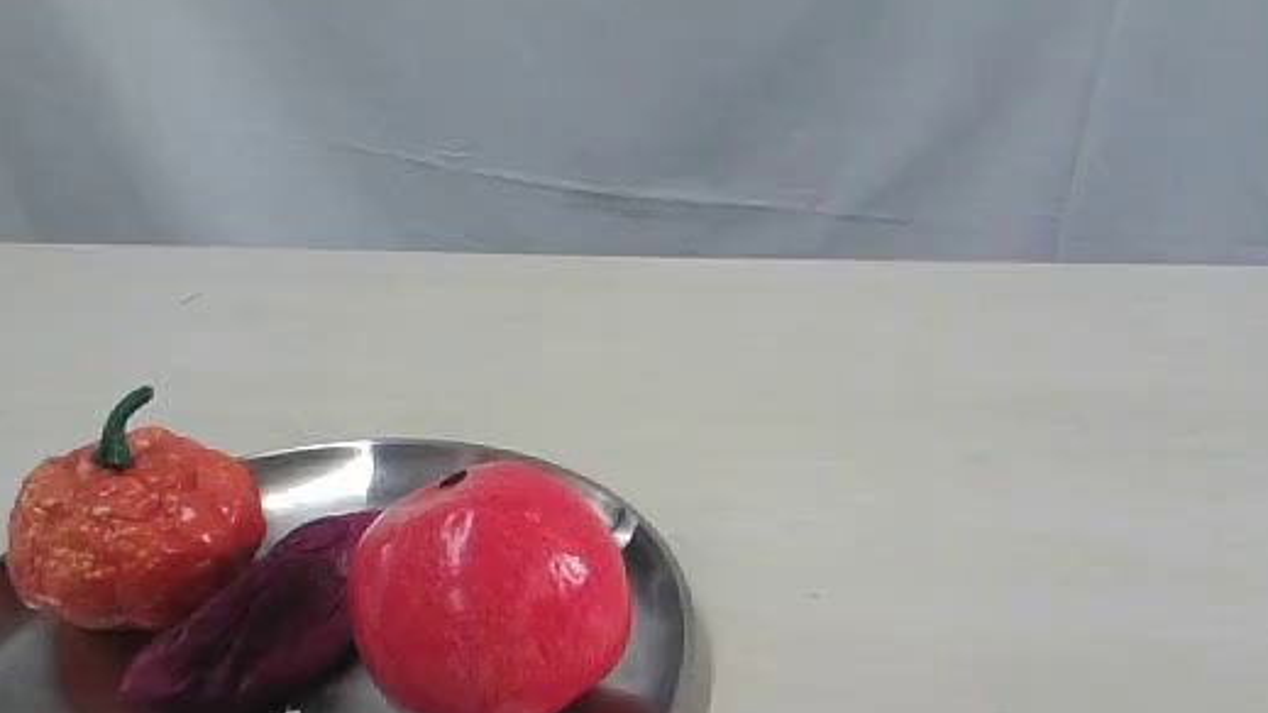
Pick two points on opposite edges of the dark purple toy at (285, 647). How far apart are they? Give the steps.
Physical span ≈ 4.2 cm
Edges: (233, 581), (314, 685)
Span in pixels = √((314 − 233)² + (685 − 581)²) = 132 px
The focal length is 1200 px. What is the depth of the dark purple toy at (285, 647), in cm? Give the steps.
Depth = focal length × physical span ÷ span in pixels = 1200 × 4.2 ÷ 132 = 38.2 cm
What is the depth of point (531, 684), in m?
0.32
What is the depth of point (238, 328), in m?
0.64
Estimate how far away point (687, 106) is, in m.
0.94
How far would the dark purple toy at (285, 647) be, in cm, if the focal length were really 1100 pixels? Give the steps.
Depth = focal length × physical span ÷ span in pixels = 1100 × 4.2 ÷ 132 = 35.0 cm
